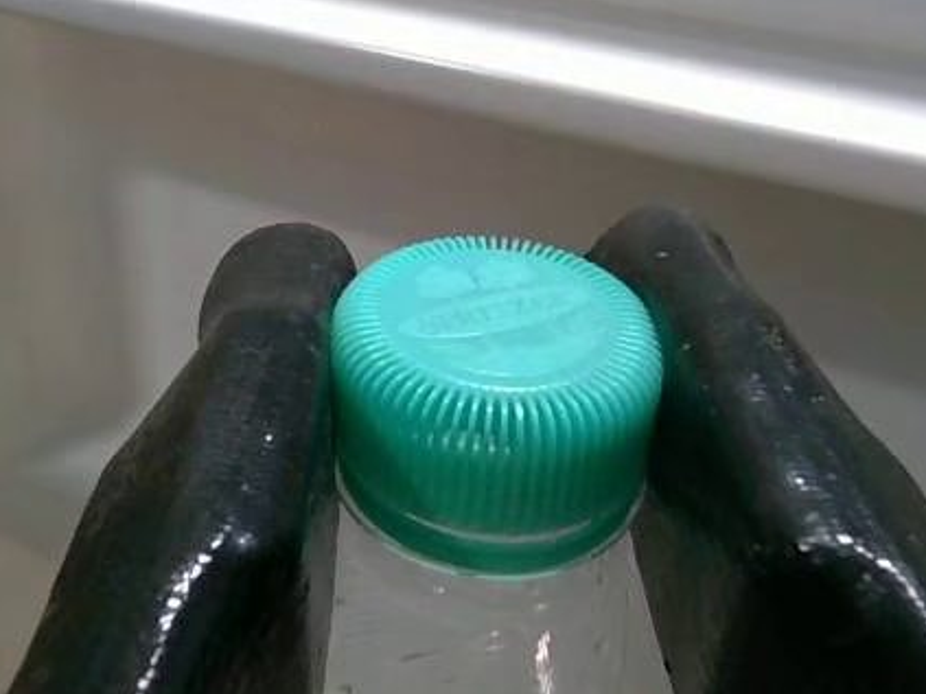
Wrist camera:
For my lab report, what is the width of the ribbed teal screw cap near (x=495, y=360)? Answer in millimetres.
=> Approx. 26 millimeters.
